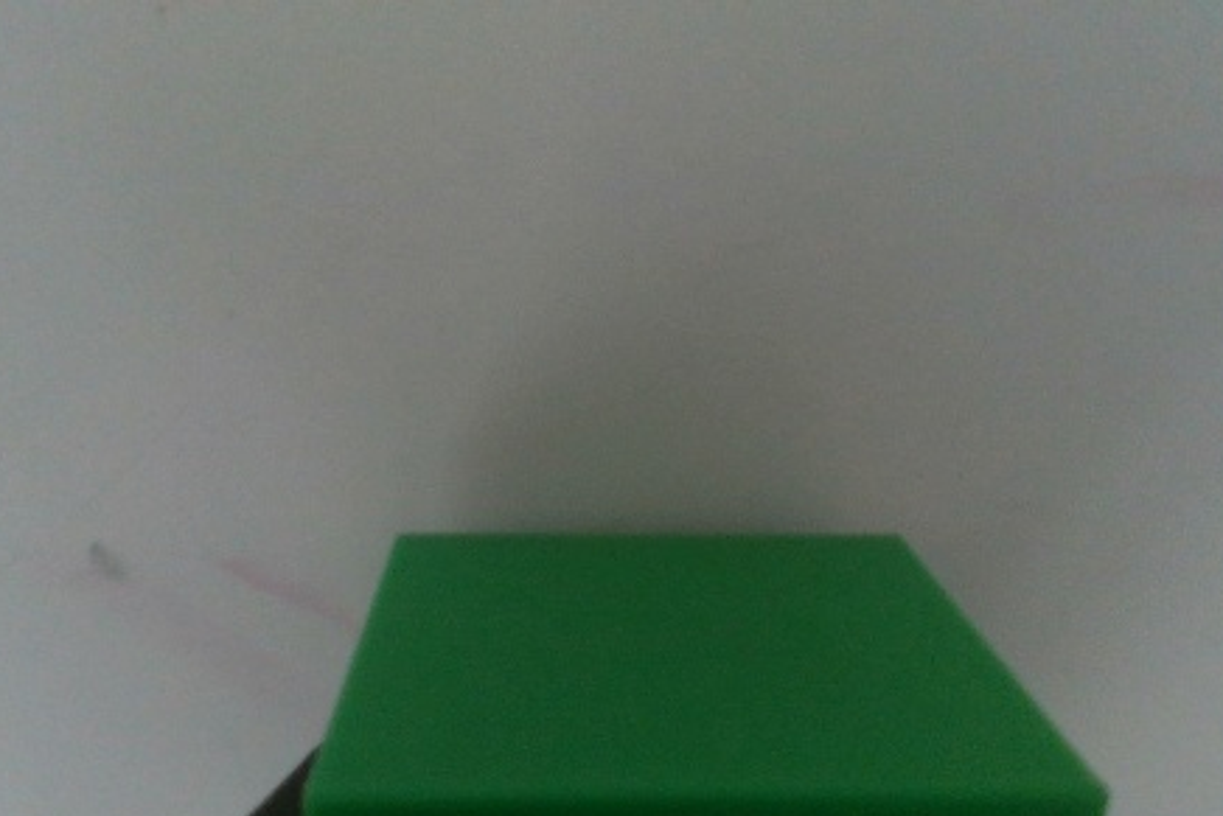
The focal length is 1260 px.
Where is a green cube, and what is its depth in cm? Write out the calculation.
Position in the image: (699, 786)
Edges: (312, 772), (1089, 772)
Apparent size = 1089 - 312 = 777 px
Actual size ≈ 5.1 cm
Depth = focal length · actual size / apparent size = 1260 · 5.1 / 777 = 8.3 cm
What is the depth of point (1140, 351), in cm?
13.4
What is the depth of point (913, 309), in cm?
13.1
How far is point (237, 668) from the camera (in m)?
0.14
